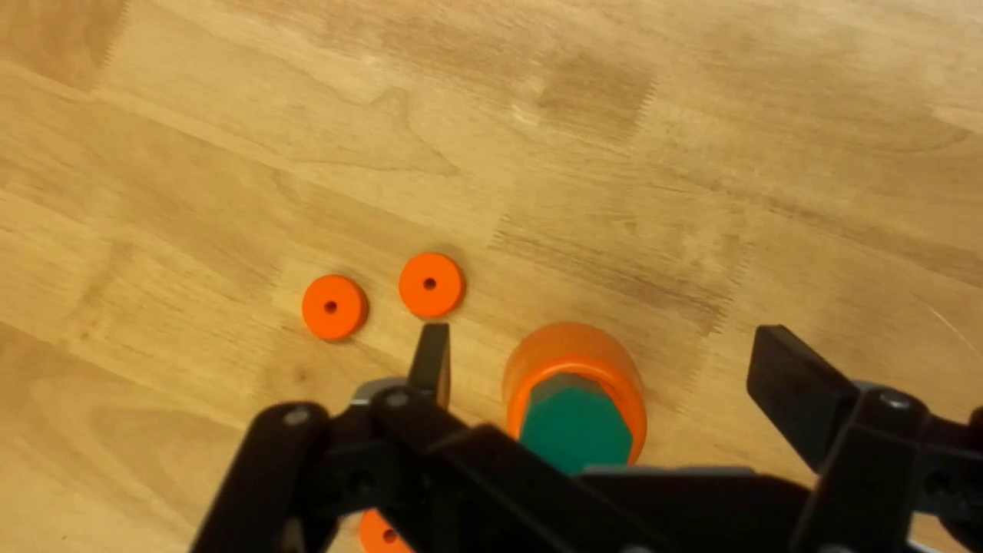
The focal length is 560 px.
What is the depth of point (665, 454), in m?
0.309
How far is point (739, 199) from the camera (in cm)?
30.9
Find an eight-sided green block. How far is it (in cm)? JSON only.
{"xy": [574, 428], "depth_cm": 20.2}
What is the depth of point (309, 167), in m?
0.336
